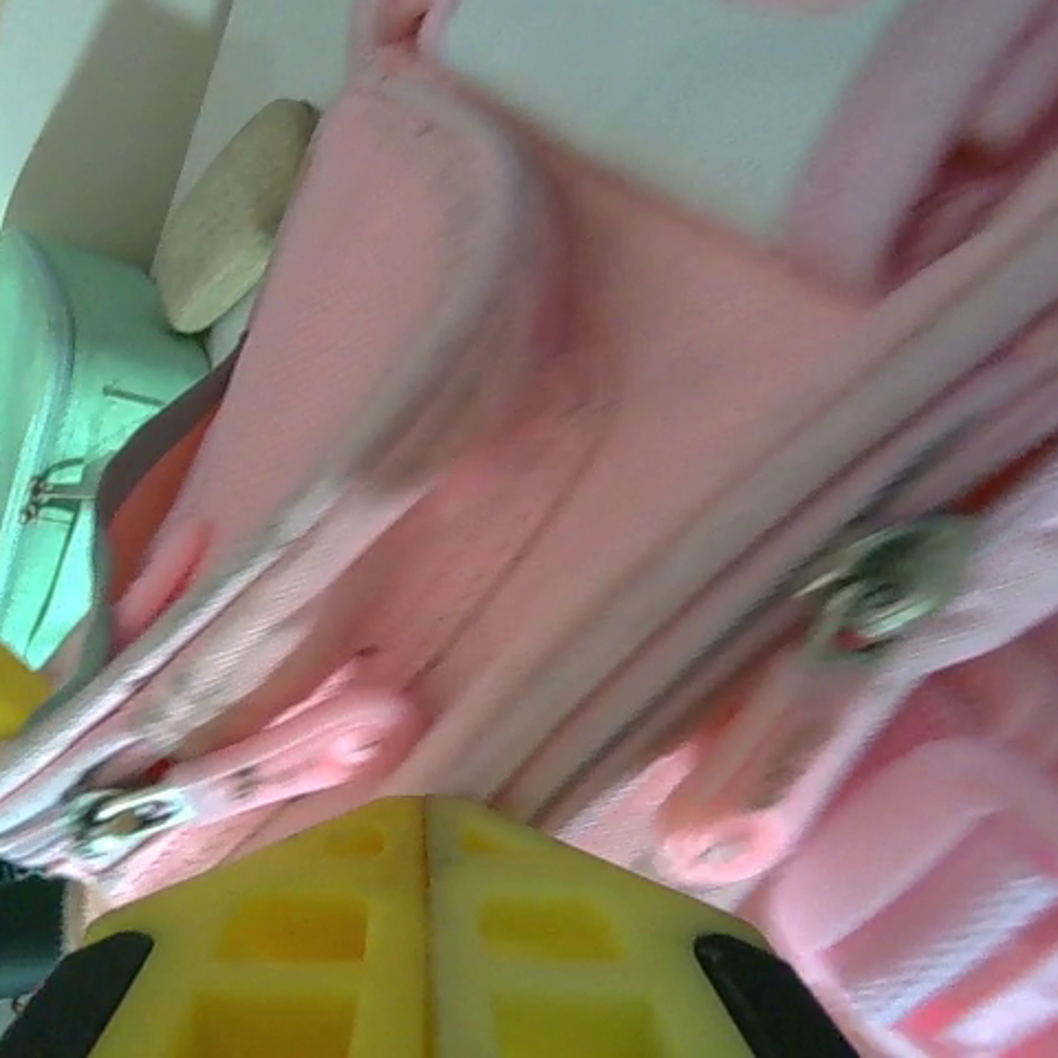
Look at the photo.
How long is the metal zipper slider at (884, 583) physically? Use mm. 17 mm
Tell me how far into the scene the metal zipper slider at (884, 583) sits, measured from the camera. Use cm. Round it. 8 cm
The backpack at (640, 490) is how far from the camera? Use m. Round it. 0.09 m
